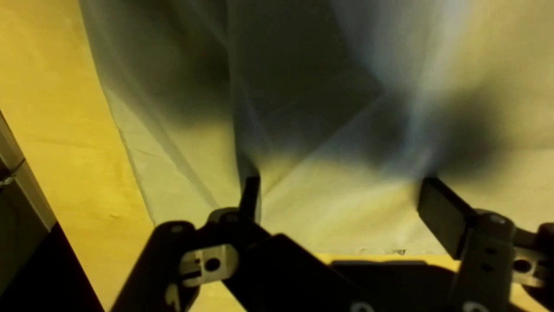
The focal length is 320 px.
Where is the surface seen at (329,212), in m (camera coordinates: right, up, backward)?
(0.031, -0.034, -0.196)

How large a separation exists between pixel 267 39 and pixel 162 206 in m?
0.15

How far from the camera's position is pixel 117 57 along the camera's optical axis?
0.545ft

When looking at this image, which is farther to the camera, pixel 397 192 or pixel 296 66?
pixel 397 192

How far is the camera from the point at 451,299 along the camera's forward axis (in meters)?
0.07

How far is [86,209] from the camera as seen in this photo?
25.1cm

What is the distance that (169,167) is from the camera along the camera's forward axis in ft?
0.70

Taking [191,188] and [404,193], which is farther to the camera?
[191,188]

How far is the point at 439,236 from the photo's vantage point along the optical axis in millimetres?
143

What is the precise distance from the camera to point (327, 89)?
15.5 centimetres

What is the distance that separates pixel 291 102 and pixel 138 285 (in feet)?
0.35

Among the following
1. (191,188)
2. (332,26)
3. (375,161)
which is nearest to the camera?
(332,26)

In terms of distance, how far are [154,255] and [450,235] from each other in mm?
117

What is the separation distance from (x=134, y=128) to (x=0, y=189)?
67.20 inches

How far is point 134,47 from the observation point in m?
0.16

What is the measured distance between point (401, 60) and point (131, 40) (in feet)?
0.43

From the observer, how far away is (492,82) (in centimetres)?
14.8

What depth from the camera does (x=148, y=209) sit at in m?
0.24

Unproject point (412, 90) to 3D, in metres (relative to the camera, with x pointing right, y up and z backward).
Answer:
(0.063, 0.032, -0.150)

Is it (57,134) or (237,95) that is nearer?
(237,95)

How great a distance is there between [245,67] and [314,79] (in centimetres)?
3.4

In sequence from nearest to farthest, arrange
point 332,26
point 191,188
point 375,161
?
point 332,26
point 375,161
point 191,188

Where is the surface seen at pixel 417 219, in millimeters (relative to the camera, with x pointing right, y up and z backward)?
(85, -38, -195)
